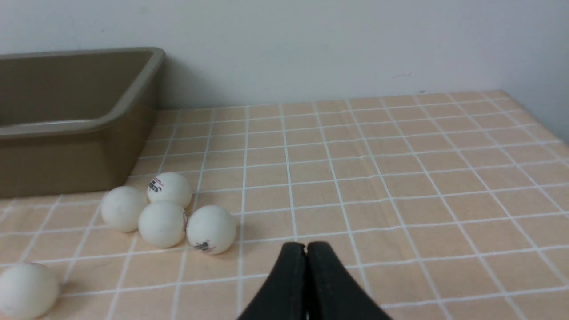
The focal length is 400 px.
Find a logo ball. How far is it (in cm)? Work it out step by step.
Position in the image: (169, 188)
Edge pixels: (148, 184), (191, 193)
Span in pixels = √((191 - 148)² + (193 - 184)²) = 44 px
Actual span ≈ 3.9 cm
Distance = focal length × actual span / span in pixels = 400 × 3.9 / 44 = 35.5 cm
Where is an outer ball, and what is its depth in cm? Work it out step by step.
Position in the image: (211, 229)
Edge pixels: (189, 219), (234, 240)
Span in pixels = √((234 - 189)² + (240 - 219)²) = 50 px
Actual span ≈ 4.1 cm
Distance = focal length × actual span / span in pixels = 400 × 4.1 / 50 = 32.8 cm
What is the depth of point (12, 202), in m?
0.42
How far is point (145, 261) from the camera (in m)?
0.34
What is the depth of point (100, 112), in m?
0.56
